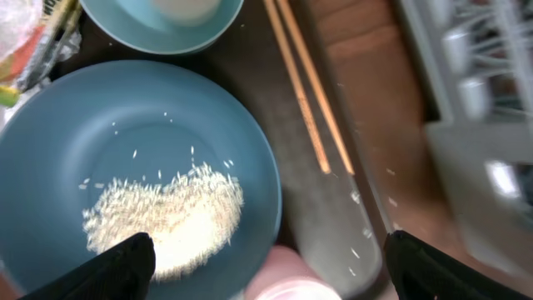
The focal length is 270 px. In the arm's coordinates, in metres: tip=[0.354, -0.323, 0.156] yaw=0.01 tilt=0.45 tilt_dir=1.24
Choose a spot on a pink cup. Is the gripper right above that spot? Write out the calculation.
Pink cup: at (286, 280)
Going straight down, the gripper lands at: (240, 182)
Error right in the picture ≈ 0.026 m
Error up in the picture ≈ -0.054 m
Picture right, in the arm's axes = (cos(yaw), sin(yaw)) = (cos(0.01), sin(0.01)) = (1.000, 0.010)
Picture up, in the arm's axes = (-sin(yaw), cos(yaw)) = (-0.010, 1.000)
Move = error right × picture right + error up × picture up = 0.026 × (1.000, 0.010) + (-0.054) × (-0.010, 1.000) = (0.027, -0.054) m
New position = tip + move = (0.354, -0.323) + (0.027, -0.054) = (0.381, -0.377) m
Distance to move = √(0.027² + (-0.054)²) = 0.060 m
Lined up (within 0.02 m)? 0.060 ≥ 0.02, so no
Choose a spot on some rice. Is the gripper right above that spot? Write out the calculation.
Rice: at (186, 212)
Going straight down, the gripper lands at: (240, 182)
Error right in the picture ≈ -0.048 m
Error up in the picture ≈ -0.026 m
Picture right, in the arm's axes = (cos(yaw), sin(yaw)) = (cos(0.01), sin(0.01)) = (1.000, 0.010)
Picture up, in the arm's axes = (-sin(yaw), cos(yaw)) = (-0.010, 1.000)
Move = error right × picture right + error up × picture up = -0.048 × (1.000, 0.010) + (-0.026) × (-0.010, 1.000) = (-0.048, -0.026) m
New position = tip + move = (0.354, -0.323) + (-0.048, -0.026) = (0.306, -0.349) m
Distance to move = √((-0.048)² + (-0.026)²) = 0.055 m
Lined up (within 0.02 m)? 0.055 ≥ 0.02, so no
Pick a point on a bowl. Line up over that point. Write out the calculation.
Bowl: at (132, 20)
Going straight down, the gripper lands at: (240, 182)
Error right in the picture ≈ -0.085 m
Error up in the picture ≈ 0.129 m
Picture right, in the arm's axes = (cos(yaw), sin(yaw)) = (cos(0.01), sin(0.01)) = (1.000, 0.010)
Picture up, in the arm's axes = (-sin(yaw), cos(yaw)) = (-0.010, 1.000)
Move = error right × picture right + error up × picture up = -0.085 × (1.000, 0.010) + 0.129 × (-0.010, 1.000) = (-0.086, 0.128) m
New position = tip + move = (0.354, -0.323) + (-0.086, 0.128) = (0.268, -0.195) m
Distance to move = √((-0.086)² + 0.128²) = 0.154 m
Lined up already (within 0.02 m)? 0.154 ≥ 0.02, so no
